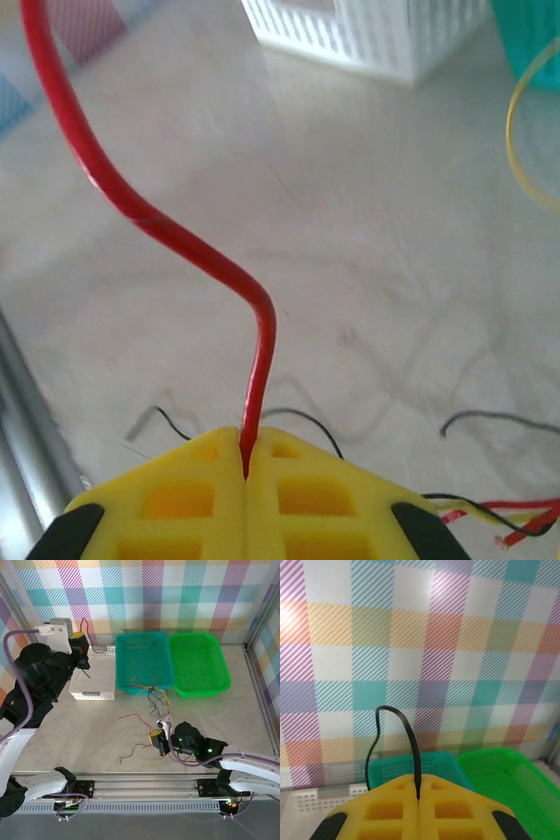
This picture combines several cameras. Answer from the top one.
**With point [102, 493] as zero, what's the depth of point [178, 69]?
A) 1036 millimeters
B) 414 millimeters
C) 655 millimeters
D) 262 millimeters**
B

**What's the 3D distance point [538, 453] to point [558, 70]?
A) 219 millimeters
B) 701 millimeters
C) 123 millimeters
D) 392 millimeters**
A

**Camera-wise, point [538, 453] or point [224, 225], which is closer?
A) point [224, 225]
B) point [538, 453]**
B

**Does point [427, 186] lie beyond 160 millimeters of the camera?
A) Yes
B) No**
A

